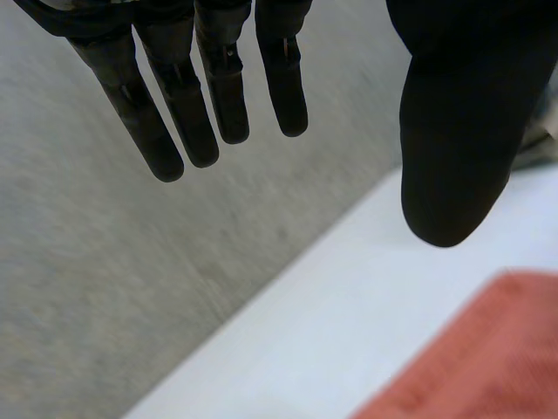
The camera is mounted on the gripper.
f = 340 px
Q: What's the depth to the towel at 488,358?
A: 304 mm
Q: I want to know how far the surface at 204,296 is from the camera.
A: 665 mm
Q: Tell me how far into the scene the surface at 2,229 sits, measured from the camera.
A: 509 mm
